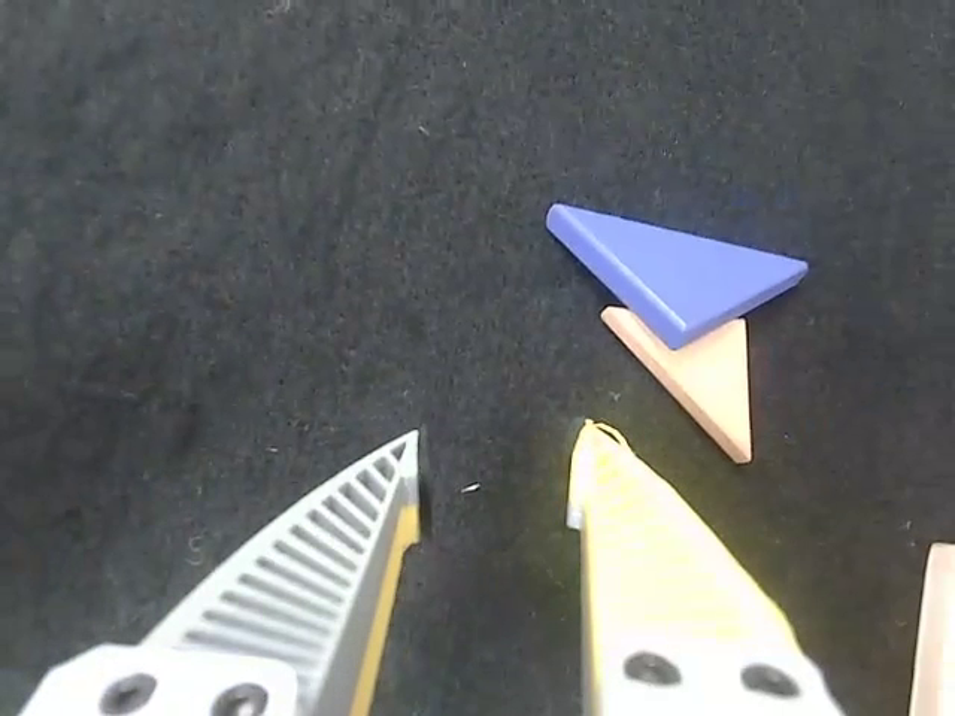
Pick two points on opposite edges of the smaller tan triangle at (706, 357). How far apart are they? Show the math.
True size ≈ 2.7 cm
Endpoints: (668, 393), (745, 322)
Size in the image = √((745 - 668)² + (393 - 322)²) = 105 px
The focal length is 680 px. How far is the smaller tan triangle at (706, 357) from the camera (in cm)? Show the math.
Distance = focal length · true size / size in the image = 680 · 2.7 / 105 = 17.5 cm
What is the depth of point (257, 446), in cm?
16.1
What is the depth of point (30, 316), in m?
0.17
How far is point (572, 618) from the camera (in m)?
0.16
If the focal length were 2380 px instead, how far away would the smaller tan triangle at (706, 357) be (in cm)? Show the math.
Distance = focal length · true size / size in the image = 2380 · 2.7 / 105 = 61.2 cm
